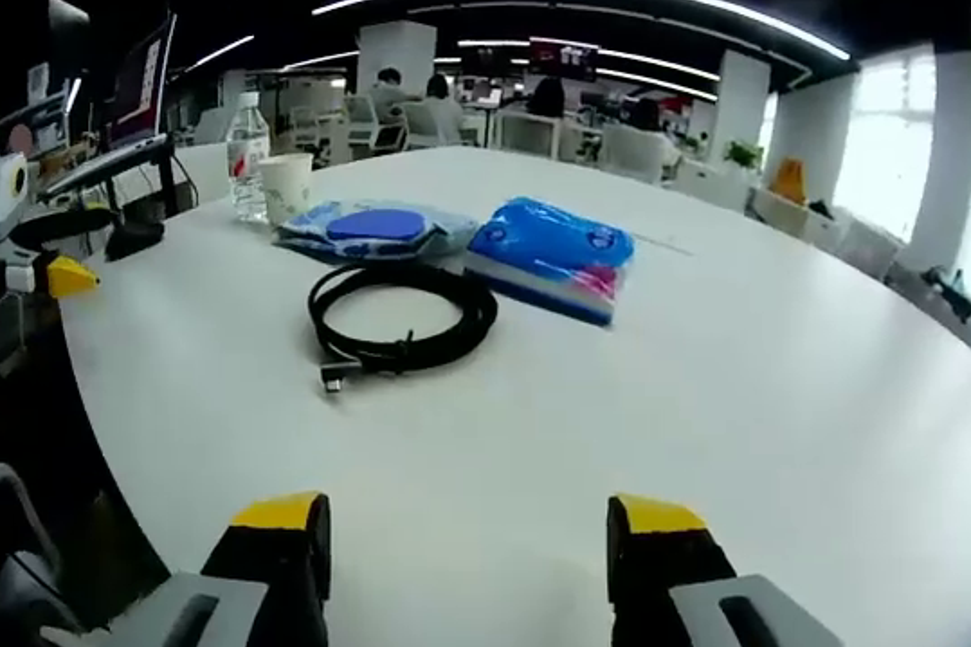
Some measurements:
Q1. Sweeping your eyes across the image from right to left, which do you reach first, the blue tissue pack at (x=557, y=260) or the bottle at (x=249, y=143)? Answer in JSON.
A1. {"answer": "the blue tissue pack"}

Q2. After mirroring the image horizontally, which of the two has the smaller x coordinate, the blue tissue pack or the bottle at (x=249, y=143)? Answer in JSON.
A2. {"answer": "the blue tissue pack"}

